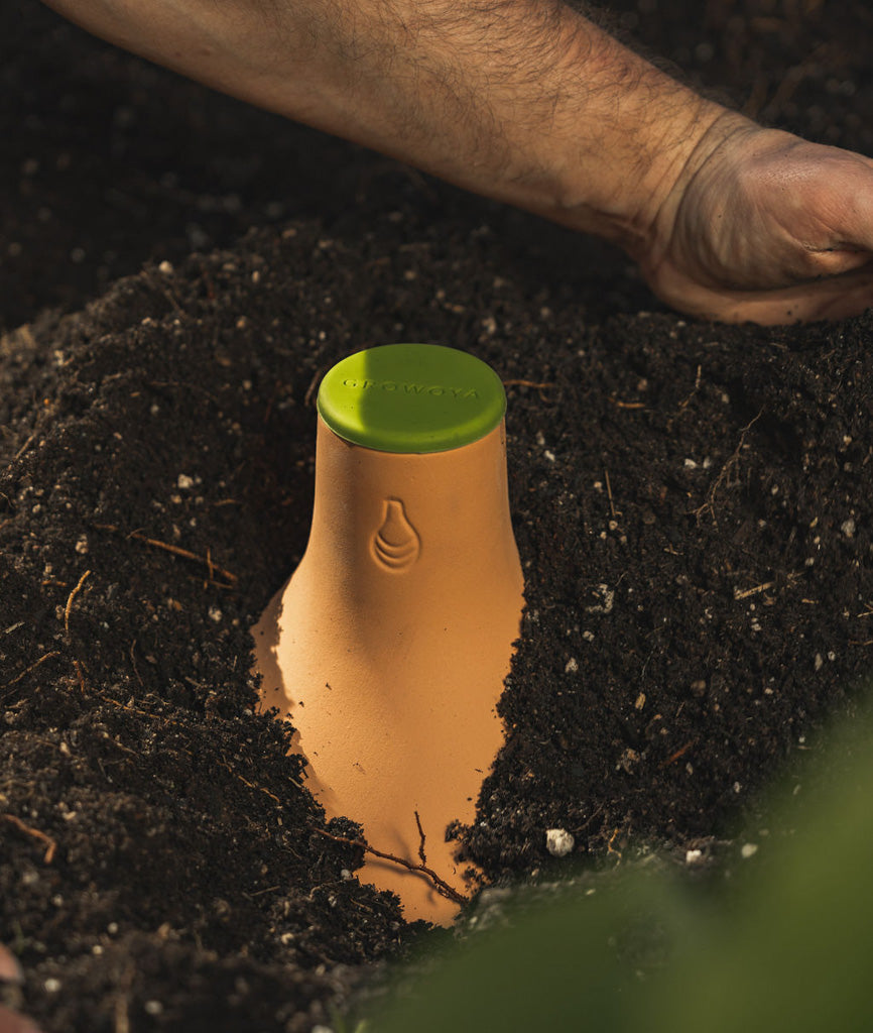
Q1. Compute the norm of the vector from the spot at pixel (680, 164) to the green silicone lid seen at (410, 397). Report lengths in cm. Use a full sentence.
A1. Between the spot at pixel (680, 164) and the green silicone lid seen at (410, 397), the distance is 22.0 centimetres.

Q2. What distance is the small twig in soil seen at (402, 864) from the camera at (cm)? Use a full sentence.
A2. The small twig in soil seen at (402, 864) has a depth from the camera of 54.7 centimetres.

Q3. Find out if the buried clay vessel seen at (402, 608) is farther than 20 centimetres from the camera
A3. yes

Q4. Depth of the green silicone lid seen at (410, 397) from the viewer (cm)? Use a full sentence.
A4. The camera is separated from the green silicone lid seen at (410, 397) by 53.8 centimetres.

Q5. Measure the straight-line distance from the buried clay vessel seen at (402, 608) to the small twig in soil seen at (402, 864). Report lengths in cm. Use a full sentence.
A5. From the buried clay vessel seen at (402, 608) to the small twig in soil seen at (402, 864) it is 8.6 centimetres.

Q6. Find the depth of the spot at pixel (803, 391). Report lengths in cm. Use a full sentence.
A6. The spot at pixel (803, 391) has a depth from the camera of 60.6 centimetres.

